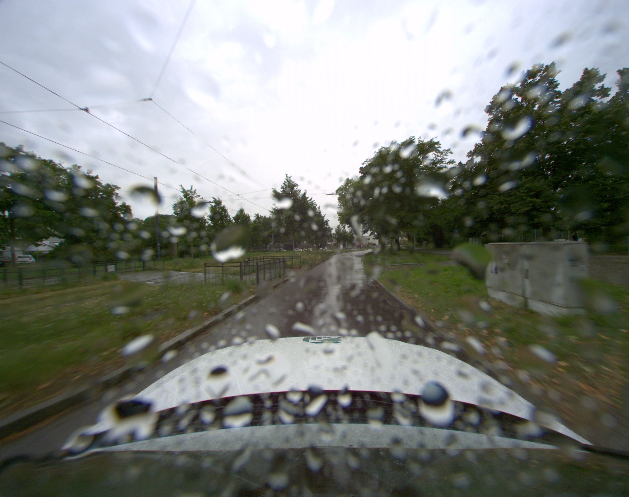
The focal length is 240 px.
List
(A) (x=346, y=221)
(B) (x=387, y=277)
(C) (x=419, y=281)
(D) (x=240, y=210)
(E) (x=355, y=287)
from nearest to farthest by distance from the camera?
(C) (x=419, y=281)
(E) (x=355, y=287)
(B) (x=387, y=277)
(D) (x=240, y=210)
(A) (x=346, y=221)

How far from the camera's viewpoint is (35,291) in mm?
9087

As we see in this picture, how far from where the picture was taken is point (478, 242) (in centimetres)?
2369

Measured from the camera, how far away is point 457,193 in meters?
22.2

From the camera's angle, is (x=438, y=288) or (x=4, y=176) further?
(x=4, y=176)

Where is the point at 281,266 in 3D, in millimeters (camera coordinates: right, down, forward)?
(-1915, 1009, 12152)

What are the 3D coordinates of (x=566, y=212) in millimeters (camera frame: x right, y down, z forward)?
(16784, -2321, 15920)

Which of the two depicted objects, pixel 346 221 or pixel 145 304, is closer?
pixel 145 304

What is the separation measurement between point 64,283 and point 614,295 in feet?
59.8

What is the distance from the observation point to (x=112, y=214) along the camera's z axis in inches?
1009

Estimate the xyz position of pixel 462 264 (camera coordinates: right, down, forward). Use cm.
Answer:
(739, 87, 1209)

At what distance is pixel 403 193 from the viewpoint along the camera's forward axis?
21925 millimetres

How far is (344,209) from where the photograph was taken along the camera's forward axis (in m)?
42.0

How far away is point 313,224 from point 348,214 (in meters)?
16.0

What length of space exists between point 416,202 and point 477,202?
210 inches

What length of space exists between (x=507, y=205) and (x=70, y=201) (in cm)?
4034

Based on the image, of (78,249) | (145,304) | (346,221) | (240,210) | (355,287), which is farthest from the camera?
(346,221)

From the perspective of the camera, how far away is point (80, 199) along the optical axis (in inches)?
868

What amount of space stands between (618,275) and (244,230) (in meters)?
31.8

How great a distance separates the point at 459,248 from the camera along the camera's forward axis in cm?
3086

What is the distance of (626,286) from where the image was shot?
18.2 feet

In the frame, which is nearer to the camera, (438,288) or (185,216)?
(438,288)

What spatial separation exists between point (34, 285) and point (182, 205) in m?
13.0
